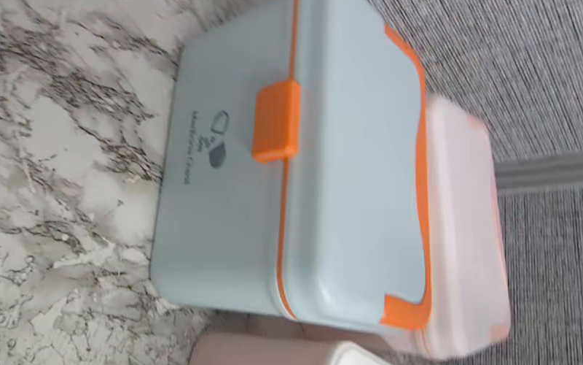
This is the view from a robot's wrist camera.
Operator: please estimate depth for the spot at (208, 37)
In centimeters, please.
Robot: 38.3 cm, roughly.
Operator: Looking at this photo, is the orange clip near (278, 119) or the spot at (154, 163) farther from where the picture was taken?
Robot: The spot at (154, 163), I'd say.
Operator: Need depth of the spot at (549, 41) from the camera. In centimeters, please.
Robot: About 67.6 cm.
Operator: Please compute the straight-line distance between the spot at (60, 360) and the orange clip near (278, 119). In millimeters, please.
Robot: Around 197 mm.
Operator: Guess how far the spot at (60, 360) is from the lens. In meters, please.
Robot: Its depth is about 0.297 m.
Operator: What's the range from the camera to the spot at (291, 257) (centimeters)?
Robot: About 28.0 cm from the camera.
